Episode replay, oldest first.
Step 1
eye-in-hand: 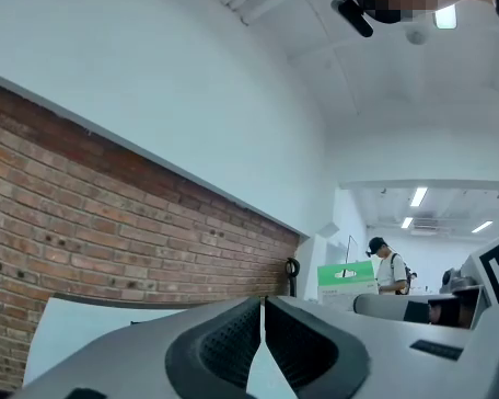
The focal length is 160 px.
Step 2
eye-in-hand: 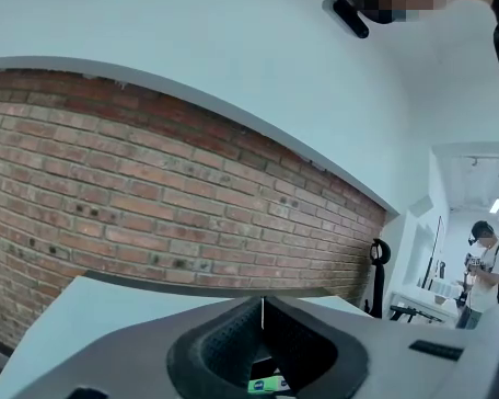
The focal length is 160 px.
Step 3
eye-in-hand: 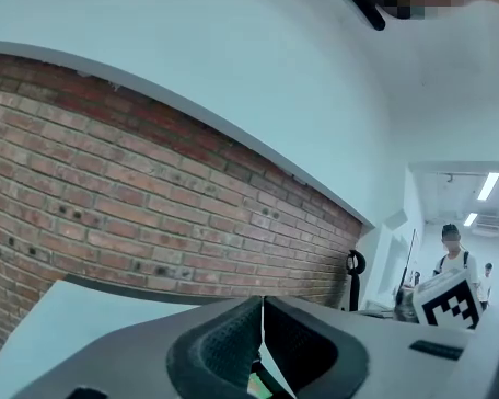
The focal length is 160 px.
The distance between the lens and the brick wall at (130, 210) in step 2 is 20 in.
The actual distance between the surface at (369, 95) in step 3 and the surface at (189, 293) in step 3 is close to 79 in.
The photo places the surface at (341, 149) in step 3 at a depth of 35 in.
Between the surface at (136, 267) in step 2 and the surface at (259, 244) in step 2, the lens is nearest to the surface at (136, 267) in step 2.
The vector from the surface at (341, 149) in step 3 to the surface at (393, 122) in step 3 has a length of 54 in.
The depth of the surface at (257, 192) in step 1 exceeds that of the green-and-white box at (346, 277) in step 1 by 37 in.
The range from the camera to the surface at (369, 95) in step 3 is 47 in.
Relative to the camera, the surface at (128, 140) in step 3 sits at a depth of 20 in.
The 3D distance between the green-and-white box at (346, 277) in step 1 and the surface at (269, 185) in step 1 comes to 42 in.
